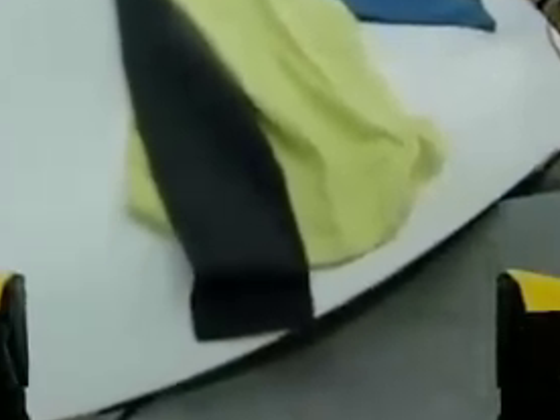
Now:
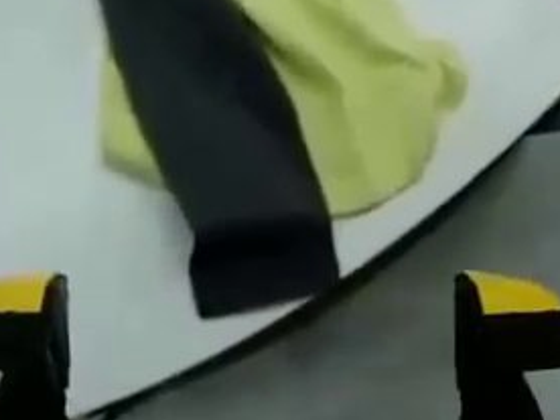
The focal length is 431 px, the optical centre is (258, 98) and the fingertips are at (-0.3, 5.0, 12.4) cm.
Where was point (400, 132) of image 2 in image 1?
[377, 200]
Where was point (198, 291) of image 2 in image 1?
[197, 319]
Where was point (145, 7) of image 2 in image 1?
[163, 87]
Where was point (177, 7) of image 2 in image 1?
[190, 89]
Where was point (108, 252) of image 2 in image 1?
[125, 284]
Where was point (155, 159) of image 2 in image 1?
[167, 214]
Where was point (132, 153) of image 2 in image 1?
[149, 208]
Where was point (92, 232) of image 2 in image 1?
[112, 267]
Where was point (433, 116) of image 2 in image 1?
[408, 186]
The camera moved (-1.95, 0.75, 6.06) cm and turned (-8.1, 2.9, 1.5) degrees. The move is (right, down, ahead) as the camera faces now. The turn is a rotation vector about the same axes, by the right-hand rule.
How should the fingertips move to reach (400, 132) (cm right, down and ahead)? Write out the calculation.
Match in image 1: (377, 200)
Lens distortion: small
Without the rotation = (377, 200) rotated by (8.1, -2.9, -1.5) degrees = (353, 134)
Shift in x = 353 − 400 = -47 px
Pixels from centre = 353 − 258 = 95 px
Depth = (focal length × move right − pixels from centre × move ahead) ÷ shift = (431 × (-1.95) − 95 × 6.06) ÷ (-47) = (-840.45 − 575.7) ÷ (-47) = -1416.15 ÷ (-47) = 30.1 cm
Right of the camera ≈ 10.4 cm
Down from the camera ≈ 2.5 cm
Offset = (right, down, depth) − fingertips = (10.4, 2.5, 30.1) − (-0.3, 5.0, 12.4) = (10.7, -2.5, 17.7) cm
Between the fingers? no
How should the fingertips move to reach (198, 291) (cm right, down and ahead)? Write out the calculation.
Match in image 1: (197, 319)
Lens distortion: too large to triangulate
Estimated depth ≈ 21.3 cm
Right of the camera ≈ -3.2 cm
Down from the camera ≈ 10.3 cm
Offset = (right, down, depth) − fingertips = (-3.2, 10.3, 21.3) − (-0.3, 5.0, 12.4) = (-2.9, 5.3, 8.9) cm
Between the fingers? no
